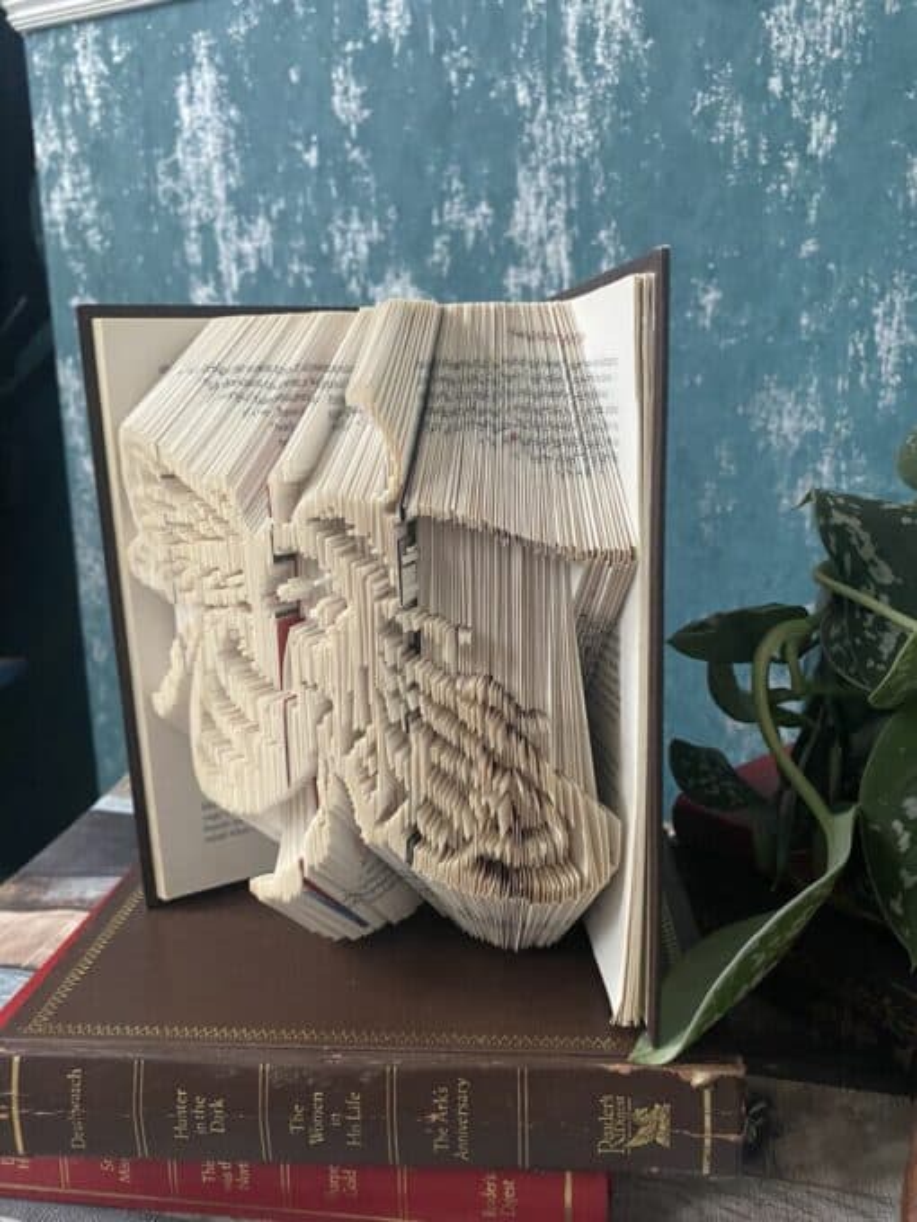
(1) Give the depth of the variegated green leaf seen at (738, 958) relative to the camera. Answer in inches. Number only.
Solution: 14.6
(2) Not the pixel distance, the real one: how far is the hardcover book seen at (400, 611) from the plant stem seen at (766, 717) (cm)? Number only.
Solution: 10.8
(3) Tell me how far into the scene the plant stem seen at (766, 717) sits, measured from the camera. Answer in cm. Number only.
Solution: 41.7
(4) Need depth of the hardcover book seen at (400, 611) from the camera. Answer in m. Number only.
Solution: 0.399
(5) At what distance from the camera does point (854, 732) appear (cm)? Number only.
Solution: 45.0
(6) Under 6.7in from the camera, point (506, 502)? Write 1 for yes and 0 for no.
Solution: 0
